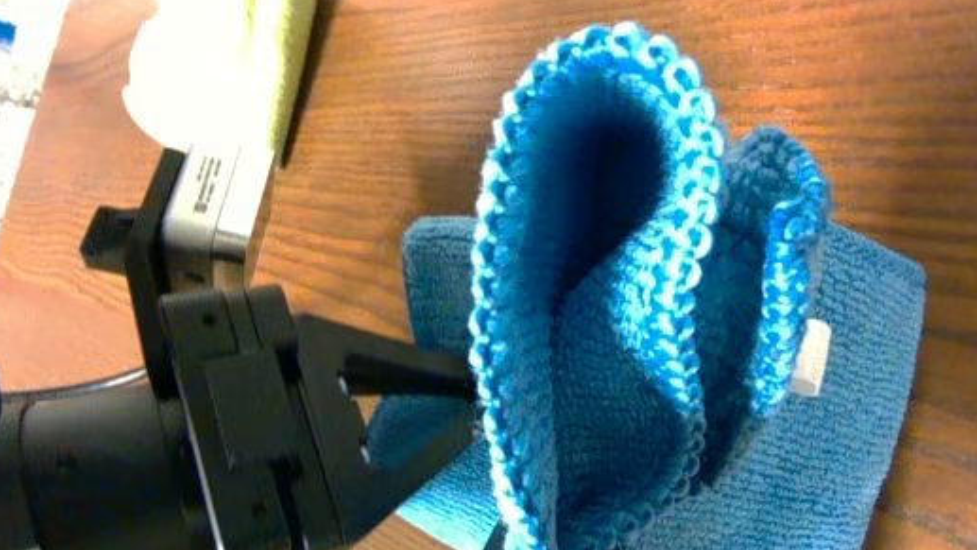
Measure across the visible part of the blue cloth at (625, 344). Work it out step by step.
Actual span: about 15.7 cm
Edges: (414, 331), (914, 362)
Span in pixels = sqrt((914 - 414)^2 + (362 - 331)^2) = 501 px
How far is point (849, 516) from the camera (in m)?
0.145
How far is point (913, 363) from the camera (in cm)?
15.3
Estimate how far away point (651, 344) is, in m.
0.080
